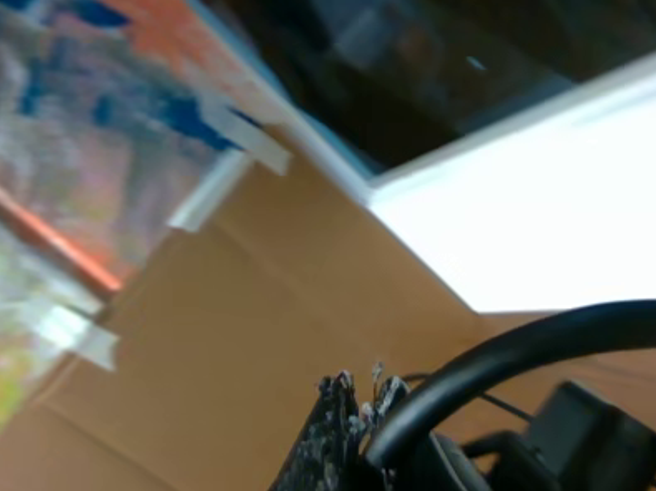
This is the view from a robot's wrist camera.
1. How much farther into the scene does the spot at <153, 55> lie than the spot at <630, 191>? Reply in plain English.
Taking the spot at <630, 191> as the reference, the spot at <153, 55> is farther away by 0.274 meters.
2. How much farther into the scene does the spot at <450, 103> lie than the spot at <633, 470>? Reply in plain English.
Taking the spot at <633, 470> as the reference, the spot at <450, 103> is farther away by 0.592 meters.
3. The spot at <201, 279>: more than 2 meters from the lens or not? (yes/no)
no
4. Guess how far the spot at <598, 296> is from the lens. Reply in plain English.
The photo places the spot at <598, 296> at a depth of 0.883 meters.
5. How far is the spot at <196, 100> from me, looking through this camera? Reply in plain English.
The camera's distance to the spot at <196, 100> comes out to 0.977 meters.
